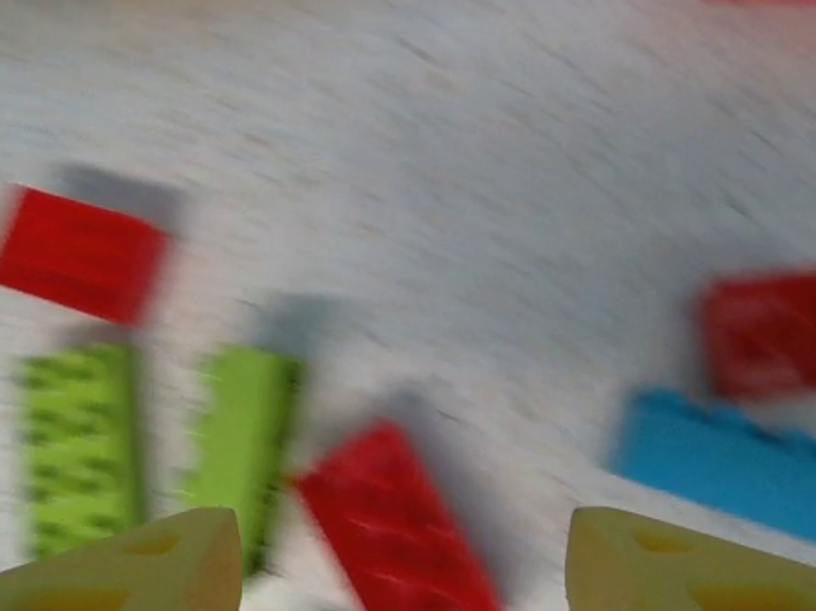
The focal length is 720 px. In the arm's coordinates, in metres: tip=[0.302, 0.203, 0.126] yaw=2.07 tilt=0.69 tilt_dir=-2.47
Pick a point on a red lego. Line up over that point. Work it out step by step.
Red lego: at (780, 329)
Where the gripper would land: (459, 486)
Error right in the picture ≈ 0.084 m
Error up in the picture ≈ 0.040 m
Picture right, in the arm's axes = (cos(yaw), sin(yaw)) = (cos(2.07), sin(2.07)) = (-0.479, 0.878)
Picture up, in the arm's axes = (-sin(yaw), cos(yaw)) = (-0.878, -0.479)
Move = error right × picture right + error up × picture up = 0.084 × (-0.479, 0.878) + 0.040 × (-0.878, -0.479) = (-0.075, 0.055) m
Target = tip + move = (0.302, 0.203) + (-0.075, 0.055) = (0.227, 0.258) m
Distance to move = √((-0.075)² + 0.055²) = 0.093 m
Lined up already (within 0.02 m)? 0.093 ≥ 0.02, so no
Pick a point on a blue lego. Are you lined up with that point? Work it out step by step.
Blue lego: at (758, 470)
Where the gripper would land: (459, 486)
Error right in the picture ≈ 0.072 m
Error up in the picture ≈ 0.005 m
Picture right, in the arm's axes = (cos(yaw), sin(yaw)) = (cos(2.07), sin(2.07)) = (-0.479, 0.878)
Picture up, in the arm's axes = (-sin(yaw), cos(yaw)) = (-0.878, -0.479)
Move = error right × picture right + error up × picture up = 0.072 × (-0.479, 0.878) + 0.005 × (-0.878, -0.479) = (-0.039, 0.061) m
Target = tip + move = (0.302, 0.203) + (-0.039, 0.061) = (0.263, 0.264) m
Distance to move = √((-0.039)² + 0.061²) = 0.072 m
Lined up (within 0.02 m)? 0.072 ≥ 0.02, so no
